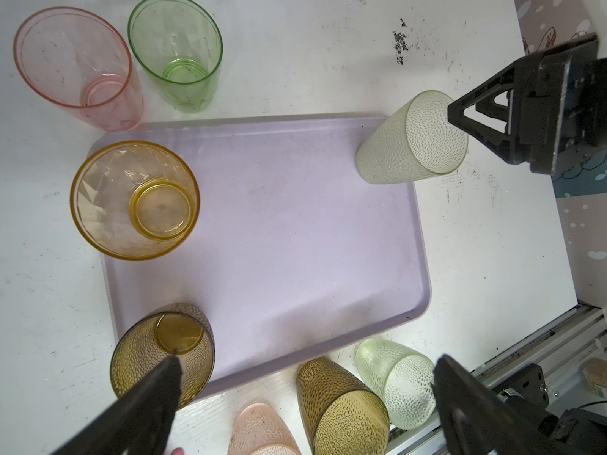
Query: Which object lies further away from the lens, the surface at column 74, row 312 or the surface at column 96, row 18?
(a) the surface at column 74, row 312 (b) the surface at column 96, row 18
Result: a
Query: Report the point-to-point distance between the surface at column 491, row 196 and the surface at column 256, row 172.
(a) 137.5cm (b) 73.5cm (c) 257.5cm (d) 39.2cm
Result: d
Query: The surface at column 588, row 316 is it farther from camera than the surface at column 394, row 263?
(a) Yes (b) No
Result: a
Query: Report the depth value at the surface at column 263, row 48.
(a) 15.7cm (b) 31.5cm
Result: b
Query: From this vantage point, how far off is the surface at column 491, row 196?
(a) 23.9cm (b) 42.6cm (c) 76.2cm
Result: b
